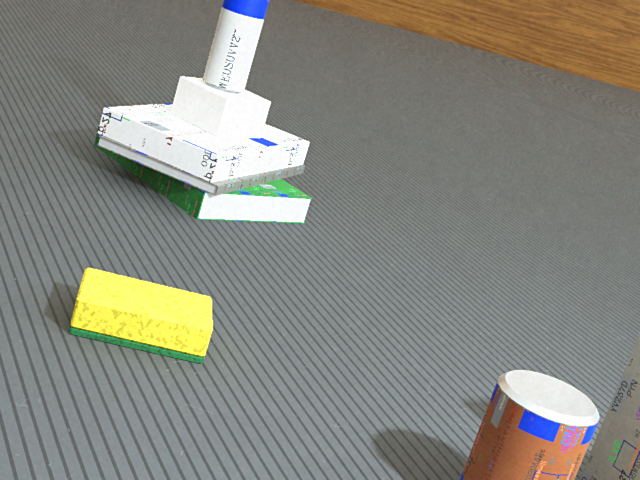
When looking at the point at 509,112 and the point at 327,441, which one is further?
the point at 509,112

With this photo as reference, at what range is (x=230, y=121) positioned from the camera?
133.7cm

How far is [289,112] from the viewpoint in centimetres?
203.6

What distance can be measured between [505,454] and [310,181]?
885mm

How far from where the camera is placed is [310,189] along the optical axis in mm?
1551

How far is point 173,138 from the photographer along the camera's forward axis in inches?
49.96

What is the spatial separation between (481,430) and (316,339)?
28.5cm

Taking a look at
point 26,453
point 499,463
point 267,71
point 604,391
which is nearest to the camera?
point 26,453

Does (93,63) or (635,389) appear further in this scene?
(93,63)

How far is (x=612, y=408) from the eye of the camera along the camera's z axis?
2.748 ft

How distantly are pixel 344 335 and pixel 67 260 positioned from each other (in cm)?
27.3

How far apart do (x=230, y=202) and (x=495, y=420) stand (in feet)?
1.977

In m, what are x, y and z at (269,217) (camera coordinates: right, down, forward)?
(-0.062, -0.027, 1.343)

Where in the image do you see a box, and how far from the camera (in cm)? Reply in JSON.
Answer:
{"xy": [199, 144], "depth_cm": 127.1}

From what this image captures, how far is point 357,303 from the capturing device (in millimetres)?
1161

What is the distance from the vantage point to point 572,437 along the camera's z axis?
2.434ft

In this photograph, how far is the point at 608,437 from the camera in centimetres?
83.9

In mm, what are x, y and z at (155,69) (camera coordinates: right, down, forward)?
(-306, -317, 2044)
